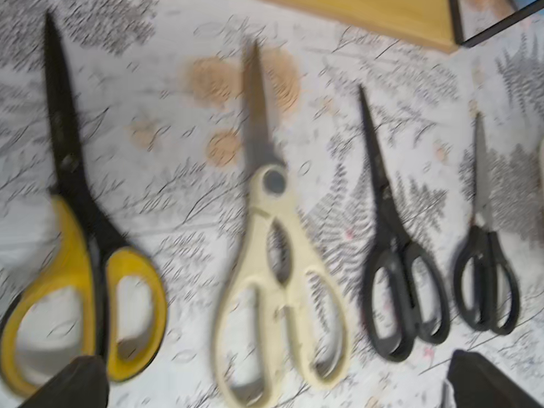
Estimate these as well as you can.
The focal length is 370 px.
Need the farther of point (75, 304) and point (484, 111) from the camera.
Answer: That would be point (484, 111).
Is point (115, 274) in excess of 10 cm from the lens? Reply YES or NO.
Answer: YES
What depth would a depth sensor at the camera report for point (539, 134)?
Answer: Roughly 36.9 cm.
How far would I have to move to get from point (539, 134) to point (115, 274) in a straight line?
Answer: They're about 40.2 cm apart.
